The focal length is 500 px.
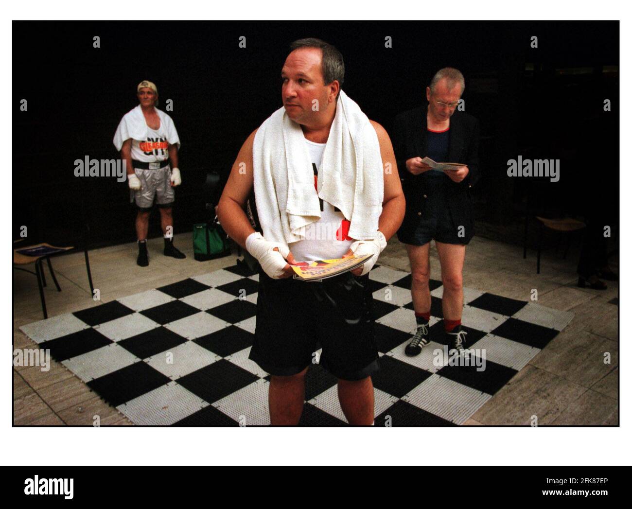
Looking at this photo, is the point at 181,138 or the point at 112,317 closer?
the point at 112,317

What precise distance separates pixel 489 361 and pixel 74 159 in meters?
3.89

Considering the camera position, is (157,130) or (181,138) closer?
(157,130)

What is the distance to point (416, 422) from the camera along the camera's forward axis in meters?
2.17

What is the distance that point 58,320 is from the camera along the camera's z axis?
3244 millimetres

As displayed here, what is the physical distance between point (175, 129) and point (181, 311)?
1846 mm

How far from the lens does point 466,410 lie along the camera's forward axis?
7.34ft

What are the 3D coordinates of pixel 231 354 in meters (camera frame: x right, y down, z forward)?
(-0.47, 0.56, 2.78)

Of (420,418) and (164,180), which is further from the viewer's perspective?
(164,180)

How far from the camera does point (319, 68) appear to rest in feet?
4.68

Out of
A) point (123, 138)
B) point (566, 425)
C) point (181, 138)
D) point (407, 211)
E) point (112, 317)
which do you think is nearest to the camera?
point (566, 425)

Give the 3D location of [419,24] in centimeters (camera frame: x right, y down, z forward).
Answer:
(105, -235, 508)

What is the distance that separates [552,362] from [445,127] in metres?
1.36

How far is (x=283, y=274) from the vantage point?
4.84 feet

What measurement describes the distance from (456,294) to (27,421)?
2.11 m

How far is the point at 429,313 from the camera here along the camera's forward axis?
278 centimetres

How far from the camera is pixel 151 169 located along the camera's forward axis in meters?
4.27

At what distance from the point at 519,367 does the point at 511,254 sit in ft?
6.70

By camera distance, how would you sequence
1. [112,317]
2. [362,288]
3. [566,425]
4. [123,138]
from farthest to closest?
[123,138], [112,317], [566,425], [362,288]

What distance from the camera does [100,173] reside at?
4.72 meters

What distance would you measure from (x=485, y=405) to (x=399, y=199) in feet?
3.85

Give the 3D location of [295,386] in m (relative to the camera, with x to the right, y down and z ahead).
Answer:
(-0.07, 0.46, 1.74)

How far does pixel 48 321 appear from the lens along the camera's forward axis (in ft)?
10.6
